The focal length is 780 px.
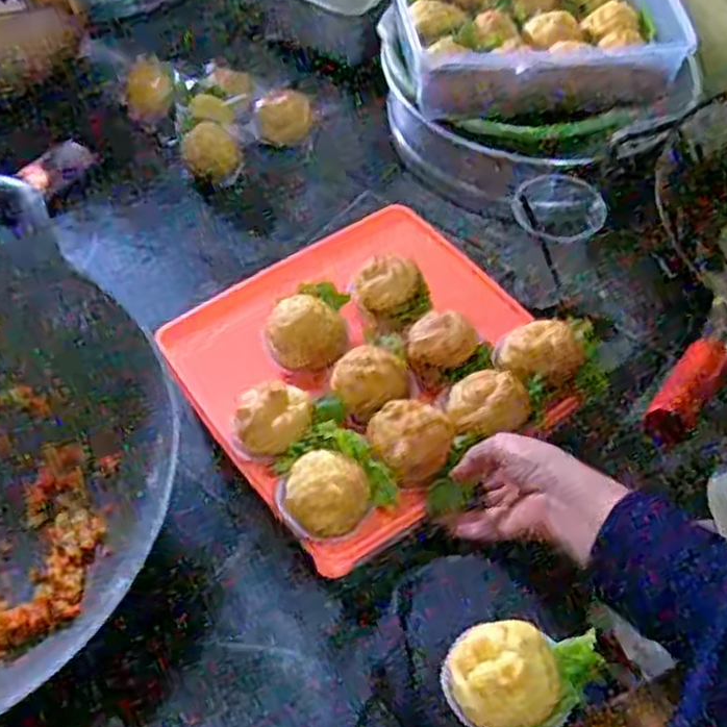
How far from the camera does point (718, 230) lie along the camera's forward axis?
31.00 inches

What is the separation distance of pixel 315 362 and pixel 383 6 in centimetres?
48.3

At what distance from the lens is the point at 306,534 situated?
582 millimetres

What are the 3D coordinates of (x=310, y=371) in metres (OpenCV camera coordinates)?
(-0.045, 0.008, 0.689)

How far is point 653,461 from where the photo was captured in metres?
0.696

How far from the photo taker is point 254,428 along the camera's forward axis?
24.39 inches

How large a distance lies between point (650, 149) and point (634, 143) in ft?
0.057

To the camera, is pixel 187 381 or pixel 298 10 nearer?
pixel 187 381

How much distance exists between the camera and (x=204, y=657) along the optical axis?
606 mm

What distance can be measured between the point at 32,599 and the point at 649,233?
0.655 m

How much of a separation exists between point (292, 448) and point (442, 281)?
23.6cm

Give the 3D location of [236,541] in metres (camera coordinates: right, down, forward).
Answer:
(-0.106, 0.150, 0.656)

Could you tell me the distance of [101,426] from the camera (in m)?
0.712

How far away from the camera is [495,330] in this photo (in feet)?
2.429

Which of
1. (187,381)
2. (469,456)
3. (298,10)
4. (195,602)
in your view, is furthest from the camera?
(298,10)

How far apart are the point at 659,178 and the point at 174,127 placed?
56.5 cm

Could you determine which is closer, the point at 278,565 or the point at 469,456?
the point at 469,456

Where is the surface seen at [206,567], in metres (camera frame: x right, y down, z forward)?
(-0.129, 0.168, 0.641)

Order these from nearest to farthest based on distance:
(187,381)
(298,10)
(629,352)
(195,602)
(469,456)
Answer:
1. (469,456)
2. (195,602)
3. (187,381)
4. (629,352)
5. (298,10)

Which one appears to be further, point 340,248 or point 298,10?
point 298,10

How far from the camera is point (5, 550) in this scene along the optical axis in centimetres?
65.3

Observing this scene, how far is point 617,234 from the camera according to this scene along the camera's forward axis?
805mm

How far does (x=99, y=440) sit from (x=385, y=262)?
300 mm
